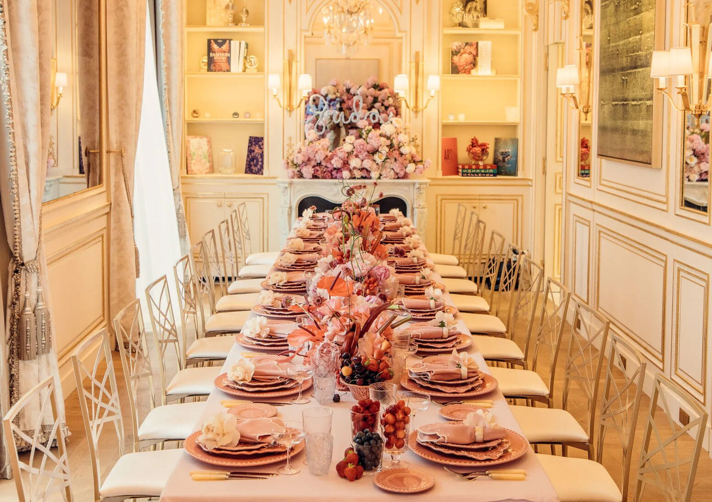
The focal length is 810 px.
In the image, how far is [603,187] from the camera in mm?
5773

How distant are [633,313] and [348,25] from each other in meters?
2.91

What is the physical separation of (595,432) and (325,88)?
15.3 ft

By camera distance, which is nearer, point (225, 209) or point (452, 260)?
point (452, 260)

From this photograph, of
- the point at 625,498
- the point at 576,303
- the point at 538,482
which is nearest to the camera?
the point at 538,482

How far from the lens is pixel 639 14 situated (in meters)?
4.85

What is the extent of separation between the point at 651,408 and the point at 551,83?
590 centimetres

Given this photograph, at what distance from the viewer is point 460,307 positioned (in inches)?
194

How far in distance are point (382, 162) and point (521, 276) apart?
347 cm

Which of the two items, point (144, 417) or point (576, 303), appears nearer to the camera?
point (576, 303)

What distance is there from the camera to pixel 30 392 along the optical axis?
2.11 meters

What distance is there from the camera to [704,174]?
4023 millimetres

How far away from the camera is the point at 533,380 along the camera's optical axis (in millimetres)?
3502

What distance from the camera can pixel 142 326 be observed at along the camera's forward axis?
3.32 metres

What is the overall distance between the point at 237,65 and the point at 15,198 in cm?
485

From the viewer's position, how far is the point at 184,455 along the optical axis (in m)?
2.13

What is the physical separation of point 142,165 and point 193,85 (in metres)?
1.84

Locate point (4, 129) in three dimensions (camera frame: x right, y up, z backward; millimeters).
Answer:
(-1559, 539, -3576)

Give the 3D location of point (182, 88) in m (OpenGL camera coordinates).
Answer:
(-1.59, 1.49, -7.40)

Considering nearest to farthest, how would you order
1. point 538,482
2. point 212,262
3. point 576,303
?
point 538,482 < point 576,303 < point 212,262

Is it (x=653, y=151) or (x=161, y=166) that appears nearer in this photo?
(x=653, y=151)

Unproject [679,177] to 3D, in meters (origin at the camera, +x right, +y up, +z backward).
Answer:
(1.74, 0.39, -4.35)

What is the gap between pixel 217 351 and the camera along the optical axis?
12.9 ft
